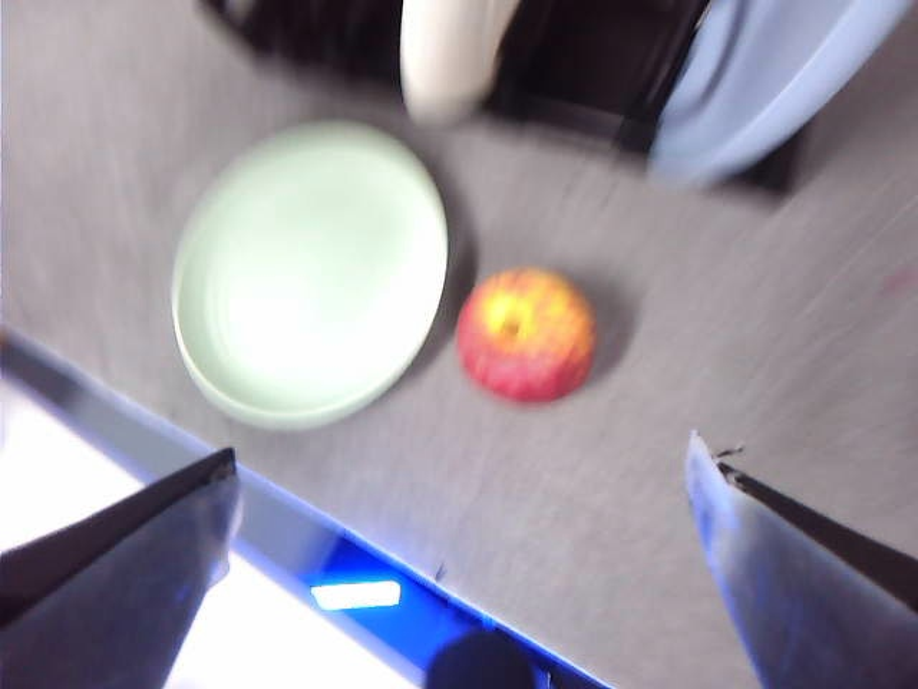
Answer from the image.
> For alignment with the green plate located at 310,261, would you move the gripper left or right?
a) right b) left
b)
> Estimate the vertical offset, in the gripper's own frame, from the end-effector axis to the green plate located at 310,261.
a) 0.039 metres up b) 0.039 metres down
b)
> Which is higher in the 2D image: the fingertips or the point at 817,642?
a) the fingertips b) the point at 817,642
a)
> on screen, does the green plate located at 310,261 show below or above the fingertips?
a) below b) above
b)
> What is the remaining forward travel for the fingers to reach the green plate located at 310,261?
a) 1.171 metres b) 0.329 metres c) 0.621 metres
b)
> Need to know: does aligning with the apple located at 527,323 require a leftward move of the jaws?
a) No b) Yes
a)
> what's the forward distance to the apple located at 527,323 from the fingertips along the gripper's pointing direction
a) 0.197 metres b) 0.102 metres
a)
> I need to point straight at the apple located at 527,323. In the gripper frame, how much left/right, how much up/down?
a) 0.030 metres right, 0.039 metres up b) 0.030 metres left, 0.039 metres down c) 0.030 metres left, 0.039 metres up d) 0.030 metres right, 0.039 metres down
d)
